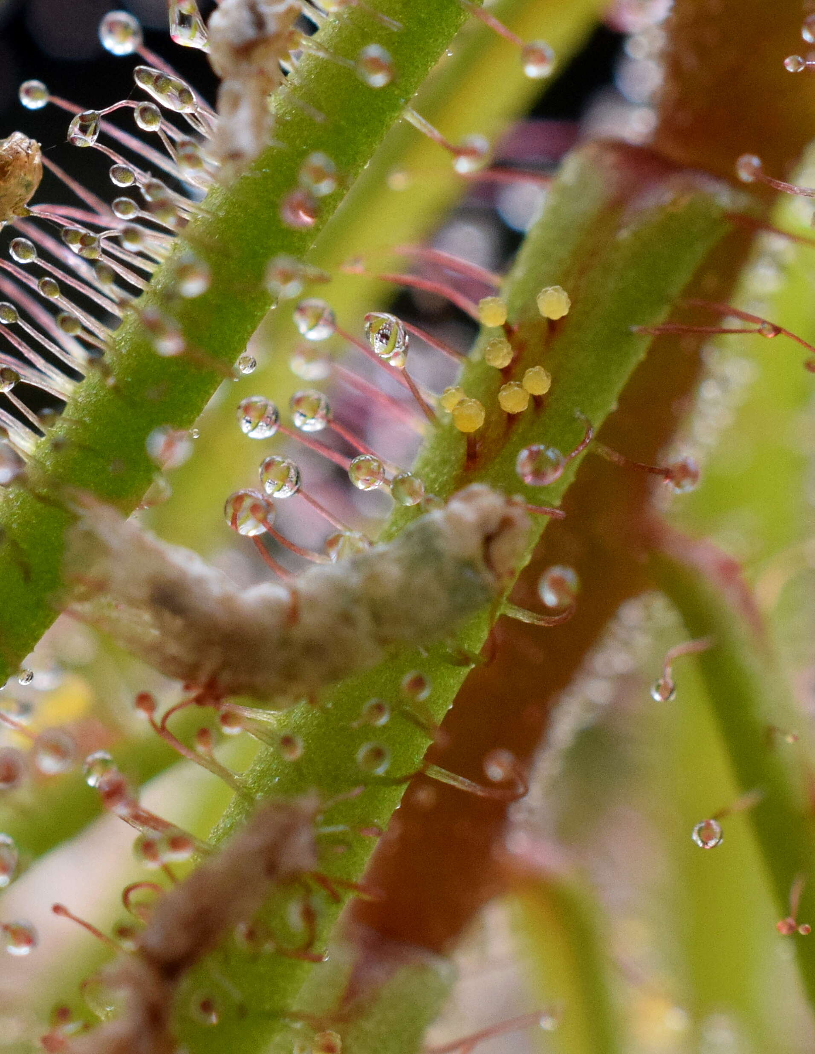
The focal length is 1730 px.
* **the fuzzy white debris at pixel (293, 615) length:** 1 centimeter
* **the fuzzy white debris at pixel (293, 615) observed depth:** 4 centimeters
